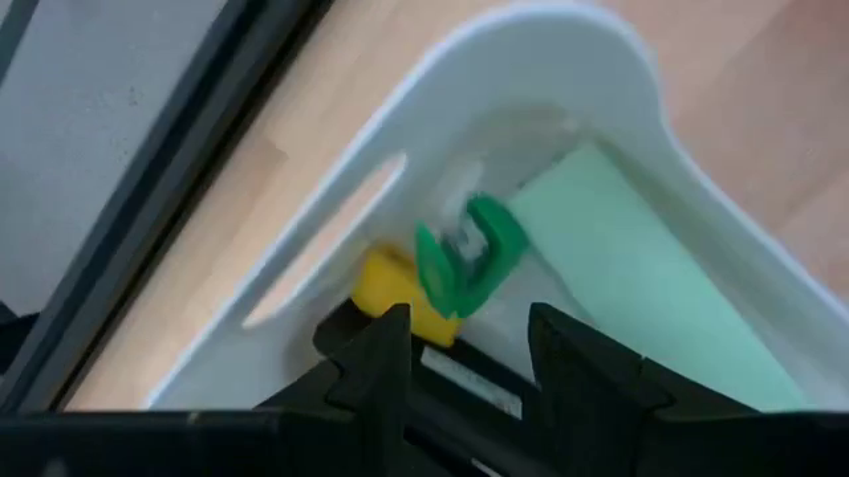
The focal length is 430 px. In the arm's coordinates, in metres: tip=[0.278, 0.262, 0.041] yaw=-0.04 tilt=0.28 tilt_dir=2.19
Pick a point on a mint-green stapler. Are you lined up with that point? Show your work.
Mint-green stapler: at (637, 277)
Spot straight below the gripper: (471, 305)
Offset right in the image ≈ 0.040 m
Offset up in the image ≈ 0.013 m
Image right, in the arm's axes = (cos(yaw), sin(yaw)) = (cos(-0.04), sin(-0.04)) = (0.999, -0.040)
Image up, in the arm's axes = (-sin(yaw), cos(yaw)) = (0.040, 0.999)
Move = offset right * image right + offset up * image up = 0.040 * (0.999, -0.040) + 0.013 * (0.040, 0.999) = (0.040, 0.011) m
New position = tip + move = (0.278, 0.262) + (0.040, 0.011) = (0.318, 0.273) m
Distance to move = sqrt(0.040^2 + 0.011^2) = 0.041 m
Lined up (within 0.02 m)? 0.041 >= 0.02, so no
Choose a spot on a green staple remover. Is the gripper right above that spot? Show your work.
Green staple remover: at (463, 252)
Spot straight below the gripper: (471, 305)
Offset right in the image ≈ -0.003 m
Offset up in the image ≈ 0.014 m
Image right, in the arm's axes = (cos(yaw), sin(yaw)) = (cos(-0.04), sin(-0.04)) = (0.999, -0.040)
Image up, in the arm's axes = (-sin(yaw), cos(yaw)) = (0.040, 0.999)
Move = offset right * image right + offset up * image up = -0.003 * (0.999, -0.040) + 0.014 * (0.040, 0.999) = (-0.002, 0.014) m
New position = tip + move = (0.278, 0.262) + (-0.002, 0.014) = (0.276, 0.276) m
Distance to move = sqrt((-0.002)^2 + 0.014^2) = 0.014 m
Lined up (within 0.02 m)? 0.014 < 0.02, so yes
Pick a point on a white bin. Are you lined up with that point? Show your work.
White bin: at (557, 53)
Spot straight below the gripper: (471, 305)
Offset right in the image ≈ 0.019 m
Offset up in the image ≈ 0.058 m
Image right, in the arm's axes = (cos(yaw), sin(yaw)) = (cos(-0.04), sin(-0.04)) = (0.999, -0.040)
Image up, in the arm's axes = (-sin(yaw), cos(yaw)) = (0.040, 0.999)
Move = offset right * image right + offset up * image up = 0.019 * (0.999, -0.040) + 0.058 * (0.040, 0.999) = (0.021, 0.057) m
New position = tip + move = (0.278, 0.262) + (0.021, 0.057) = (0.299, 0.319) m
Distance to move = sqrt(0.021^2 + 0.057^2) = 0.061 m
Lined up (within 0.02 m)? 0.061 >= 0.02, so no
